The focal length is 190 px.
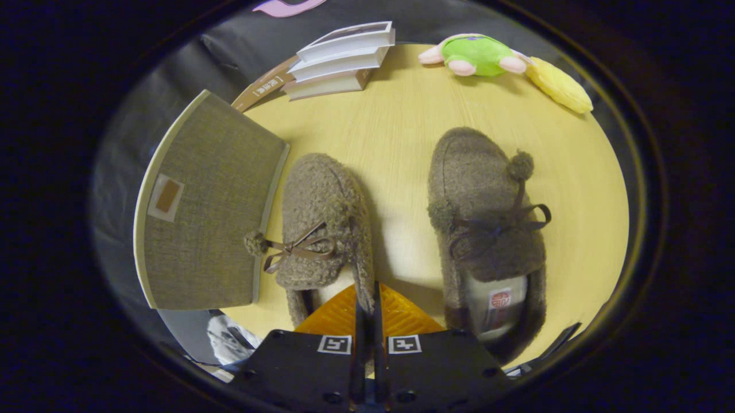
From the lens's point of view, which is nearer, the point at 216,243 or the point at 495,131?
the point at 216,243

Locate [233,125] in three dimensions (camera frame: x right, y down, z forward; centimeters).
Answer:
(-15.9, -11.6, 14.8)

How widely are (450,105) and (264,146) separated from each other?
0.264m

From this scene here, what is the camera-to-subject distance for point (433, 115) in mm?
207

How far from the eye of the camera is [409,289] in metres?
0.158

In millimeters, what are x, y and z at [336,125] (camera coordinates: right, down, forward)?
(-51, -144, 238)

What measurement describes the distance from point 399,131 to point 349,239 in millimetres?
169

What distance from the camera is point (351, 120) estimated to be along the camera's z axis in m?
0.235

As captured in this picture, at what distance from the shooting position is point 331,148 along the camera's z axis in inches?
8.85

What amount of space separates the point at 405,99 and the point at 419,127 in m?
0.075

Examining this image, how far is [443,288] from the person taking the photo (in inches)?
5.95

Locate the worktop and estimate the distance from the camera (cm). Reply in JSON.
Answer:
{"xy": [390, 132], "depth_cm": 21.3}

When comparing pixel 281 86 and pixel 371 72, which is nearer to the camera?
pixel 371 72

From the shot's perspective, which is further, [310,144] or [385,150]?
[310,144]

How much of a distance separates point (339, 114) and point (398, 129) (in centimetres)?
10.2

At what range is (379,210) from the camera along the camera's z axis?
0.186 meters

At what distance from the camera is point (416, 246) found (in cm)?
16.8

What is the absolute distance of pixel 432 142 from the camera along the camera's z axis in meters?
0.197
